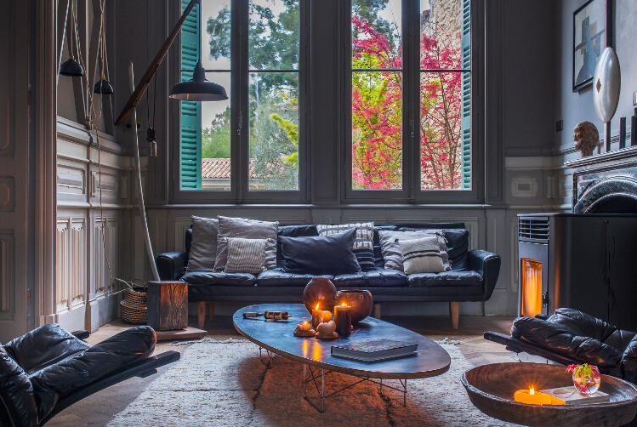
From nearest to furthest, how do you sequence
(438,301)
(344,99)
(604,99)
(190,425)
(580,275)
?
(190,425), (580,275), (604,99), (438,301), (344,99)

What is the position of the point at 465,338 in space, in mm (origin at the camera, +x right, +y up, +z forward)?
(1070, -913, 4016)

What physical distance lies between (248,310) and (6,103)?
1997 millimetres

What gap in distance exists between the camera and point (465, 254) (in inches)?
188

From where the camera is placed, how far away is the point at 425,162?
17.2 feet

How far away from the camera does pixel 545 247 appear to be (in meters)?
3.62

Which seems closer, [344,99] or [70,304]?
[70,304]

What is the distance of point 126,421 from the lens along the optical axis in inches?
91.1

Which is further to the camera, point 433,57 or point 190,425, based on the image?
point 433,57

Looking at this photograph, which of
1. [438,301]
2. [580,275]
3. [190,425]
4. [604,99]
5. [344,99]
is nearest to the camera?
[190,425]

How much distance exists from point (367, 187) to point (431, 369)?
130 inches

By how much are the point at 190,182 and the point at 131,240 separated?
30.4 inches

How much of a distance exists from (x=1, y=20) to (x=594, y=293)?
3.90 meters

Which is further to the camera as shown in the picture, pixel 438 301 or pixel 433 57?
pixel 433 57

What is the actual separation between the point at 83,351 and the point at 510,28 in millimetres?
4701

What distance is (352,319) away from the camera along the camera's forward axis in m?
2.90

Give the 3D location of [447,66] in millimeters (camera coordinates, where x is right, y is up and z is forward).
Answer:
(1232, 1399, 5276)

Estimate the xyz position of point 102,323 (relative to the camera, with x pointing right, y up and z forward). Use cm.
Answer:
(-177, -90, 451)

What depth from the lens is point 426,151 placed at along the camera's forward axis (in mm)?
5262

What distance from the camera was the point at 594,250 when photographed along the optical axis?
3063mm

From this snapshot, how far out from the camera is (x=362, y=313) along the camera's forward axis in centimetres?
289

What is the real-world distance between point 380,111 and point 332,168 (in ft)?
2.33

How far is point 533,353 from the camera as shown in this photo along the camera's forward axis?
2.28 meters
